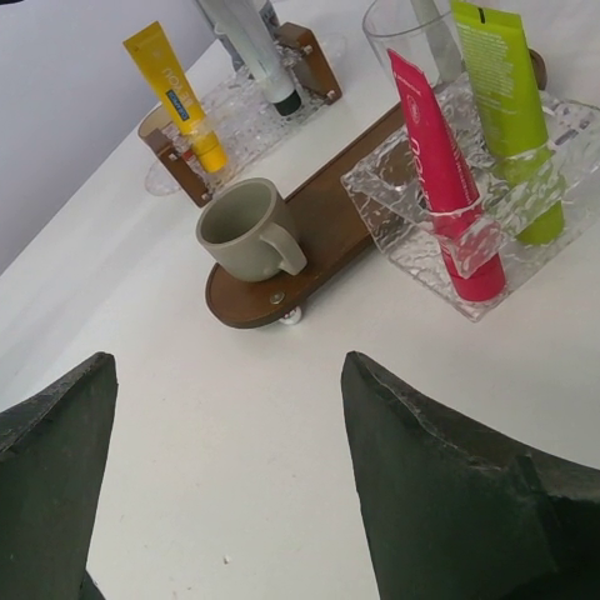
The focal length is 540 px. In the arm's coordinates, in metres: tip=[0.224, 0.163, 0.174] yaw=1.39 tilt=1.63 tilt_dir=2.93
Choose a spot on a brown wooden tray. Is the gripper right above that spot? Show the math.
Brown wooden tray: at (248, 305)
Going straight down, the gripper lands at: (431, 542)
Error right in the picture ≈ -0.084 m
Error up in the picture ≈ 0.177 m
Picture right, in the arm's axes = (cos(yaw), sin(yaw)) = (cos(1.39), sin(1.39)) = (0.180, 0.984)
Picture up, in the arm's axes = (-sin(yaw), cos(yaw)) = (-0.984, 0.180)
Move = error right × picture right + error up × picture up = -0.084 × (0.180, 0.984) + 0.177 × (-0.984, 0.180) = (-0.189, -0.051) m
Target = tip + move = (0.224, 0.163) + (-0.189, -0.051) = (0.035, 0.112) m
Length of the move = √((-0.189)² + (-0.051)²) = 0.196 m
Lined up (within 0.02 m)? 0.196 ≥ 0.02, so no
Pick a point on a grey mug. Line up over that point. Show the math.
Grey mug: at (236, 209)
Going straight down, the gripper lands at: (431, 542)
Error right in the picture ≈ -0.068 m
Error up in the picture ≈ 0.236 m
Picture right, in the arm's axes = (cos(yaw), sin(yaw)) = (cos(1.39), sin(1.39)) = (0.180, 0.984)
Picture up, in the arm's axes = (-sin(yaw), cos(yaw)) = (-0.984, 0.180)
Move = error right × picture right + error up × picture up = -0.068 × (0.180, 0.984) + 0.236 × (-0.984, 0.180) = (-0.244, -0.024) m
Target = tip + move = (0.224, 0.163) + (-0.244, -0.024) = (-0.020, 0.139) m
Length of the move = √((-0.244)² + (-0.024)²) = 0.245 m
Lined up before the move (within 0.02 m)? 0.245 ≥ 0.02, so no
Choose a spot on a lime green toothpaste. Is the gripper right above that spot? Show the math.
Lime green toothpaste: at (498, 61)
Going straight down, the gripper lands at: (431, 542)
Error right in the picture ≈ 0.110 m
Error up in the picture ≈ 0.153 m
Picture right, in the arm's axes = (cos(yaw), sin(yaw)) = (cos(1.39), sin(1.39)) = (0.180, 0.984)
Picture up, in the arm's axes = (-sin(yaw), cos(yaw)) = (-0.984, 0.180)
Move = error right × picture right + error up × picture up = 0.110 × (0.180, 0.984) + 0.153 × (-0.984, 0.180) = (-0.131, 0.136) m
Target = tip + move = (0.224, 0.163) + (-0.131, 0.136) = (0.093, 0.299) m
Length of the move = √((-0.131)² + 0.136²) = 0.189 m
Lined up (within 0.02 m)? 0.189 ≥ 0.02, so no
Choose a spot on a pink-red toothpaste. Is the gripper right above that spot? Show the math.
Pink-red toothpaste: at (446, 181)
Going straight down, the gripper lands at: (431, 542)
Error right in the picture ≈ 0.071 m
Error up in the picture ≈ 0.131 m
Picture right, in the arm's axes = (cos(yaw), sin(yaw)) = (cos(1.39), sin(1.39)) = (0.180, 0.984)
Picture up, in the arm's axes = (-sin(yaw), cos(yaw)) = (-0.984, 0.180)
Move = error right × picture right + error up × picture up = 0.071 × (0.180, 0.984) + 0.131 × (-0.984, 0.180) = (-0.116, 0.093) m
Target = tip + move = (0.224, 0.163) + (-0.116, 0.093) = (0.108, 0.256) m
Length of the move = √((-0.116)² + 0.093²) = 0.149 m
Lined up (within 0.02 m)? 0.149 ≥ 0.02, so no
